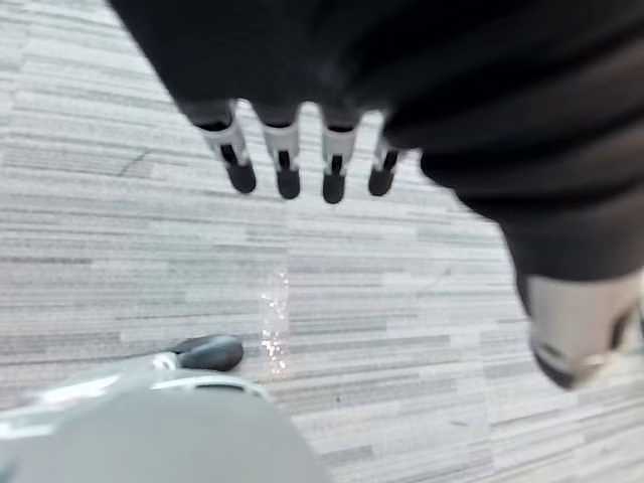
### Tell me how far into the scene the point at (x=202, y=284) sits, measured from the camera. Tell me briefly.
The depth of the point at (x=202, y=284) is 56.9 cm.

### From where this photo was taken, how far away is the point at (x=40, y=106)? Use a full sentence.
The distance between the camera and the point at (x=40, y=106) comes out to 53.1 cm.

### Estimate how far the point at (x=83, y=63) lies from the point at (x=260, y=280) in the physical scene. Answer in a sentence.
Between the point at (x=260, y=280) and the point at (x=83, y=63), the distance is 51.9 cm.

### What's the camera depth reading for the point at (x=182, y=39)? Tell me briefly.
The depth at the point at (x=182, y=39) is 11.4 cm.

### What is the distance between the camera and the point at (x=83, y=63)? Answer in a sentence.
The z-distance from the camera to the point at (x=83, y=63) is 56.4 cm.

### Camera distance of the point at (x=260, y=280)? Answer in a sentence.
The point at (x=260, y=280) appears at a camera distance of 60.1 cm.

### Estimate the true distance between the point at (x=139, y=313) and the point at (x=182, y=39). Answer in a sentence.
The vector from the point at (x=139, y=313) to the point at (x=182, y=39) has a length of 52.8 cm.

